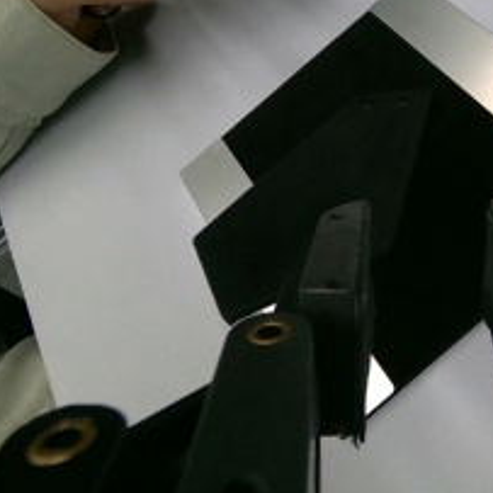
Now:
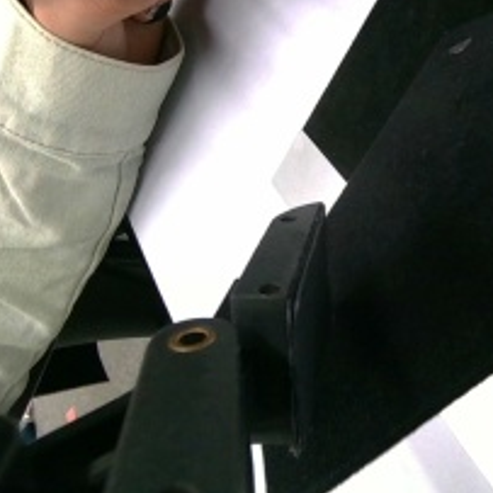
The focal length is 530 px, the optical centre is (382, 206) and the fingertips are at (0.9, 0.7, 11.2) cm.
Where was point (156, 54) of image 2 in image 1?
[90, 45]
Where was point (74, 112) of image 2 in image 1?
[5, 63]
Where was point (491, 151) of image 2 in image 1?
[379, 175]
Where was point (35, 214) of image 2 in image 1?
out of view
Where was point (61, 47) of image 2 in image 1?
[26, 5]
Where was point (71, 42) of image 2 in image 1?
[37, 5]
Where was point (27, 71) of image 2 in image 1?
out of view
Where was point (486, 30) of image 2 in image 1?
[387, 99]
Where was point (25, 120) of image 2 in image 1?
out of view
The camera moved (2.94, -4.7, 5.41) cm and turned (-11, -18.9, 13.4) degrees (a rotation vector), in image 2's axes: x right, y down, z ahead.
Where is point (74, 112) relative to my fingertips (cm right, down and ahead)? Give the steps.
In image 1: (5, 63)
Lens distortion: small
Without the rotation = (5, 63) rotated by (11, 18.9, -13.4) degrees = (182, 46)
Parallax in x = 182 − 74 = 108 px
Pixels from centre = 182 − 382 = -200 px
Depth = (focal length × move right − pixels from centre × move ahead) ÷ parallax = (530 × 2.94 − (-200) × 5.41) ÷ 108 = (1558.2 − (-1082)) ÷ 108 = 2640.2 ÷ 108 = 24.4 cm
Right of the camera ≈ -14.4 cm
Down from the camera ≈ -4.3 cm
From the fingertips = (right, down, depth) − fingertips = (-14.4, -4.3, 24.4) − (0.9, 0.7, 11.2) = (-15.3, -5.0, 13.2) cm
Between the fingers? no
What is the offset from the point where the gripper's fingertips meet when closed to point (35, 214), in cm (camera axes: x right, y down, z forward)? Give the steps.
In image 1: out of view, so can't triangulate
Depth by eye ≈ 28.5 cm
Right of the camera ≈ -18.9 cm
Down from the camera ≈ 0.5 cm
From the fingertips = (right, down, depth) − fingertips = (-18.9, 0.5, 28.5) − (0.9, 0.7, 11.2) = (-19.8, -0.2, 17.3) cm
Between the fingers? no
